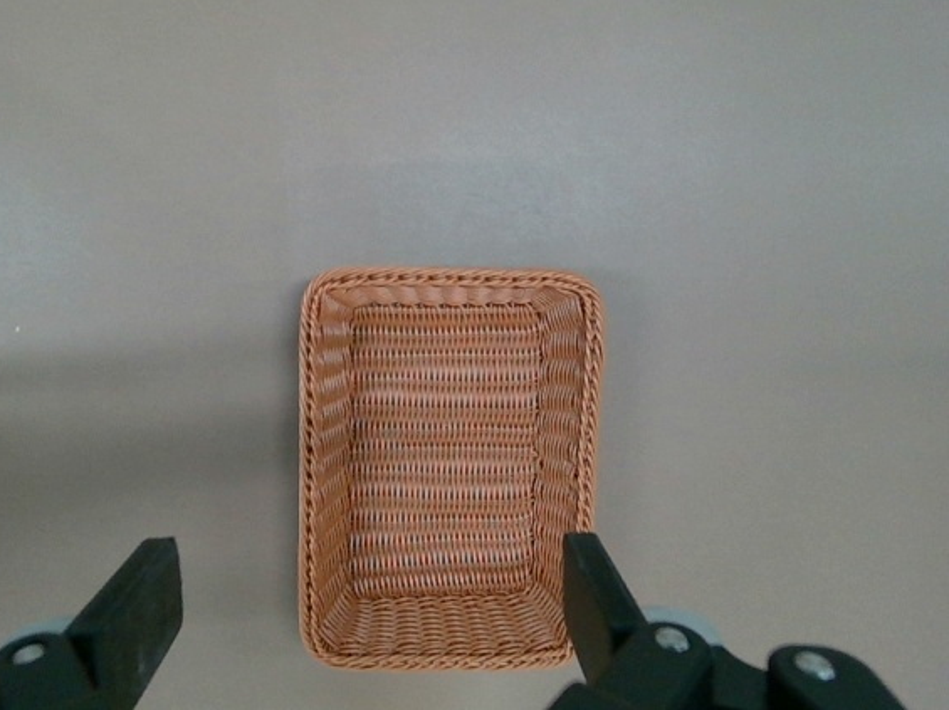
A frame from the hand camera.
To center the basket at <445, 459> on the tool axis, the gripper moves 42 mm to the right and 121 mm down.
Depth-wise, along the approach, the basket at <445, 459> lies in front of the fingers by 405 mm.
